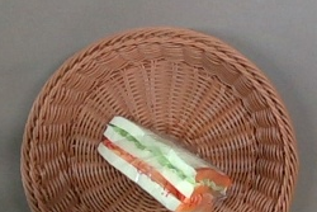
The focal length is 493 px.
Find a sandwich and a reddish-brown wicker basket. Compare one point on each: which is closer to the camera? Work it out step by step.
Sandwich: pixel (162, 166), depth ≈ 47.0 cm
Reddish-brown wicker basket: pixel (62, 211), depth ≈ 54.6 cm
Comparison: 47.0 < 54.6
Closer to the camera: sandwich
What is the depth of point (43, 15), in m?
0.55
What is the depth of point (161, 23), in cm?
55.6
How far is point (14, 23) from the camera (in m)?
0.55
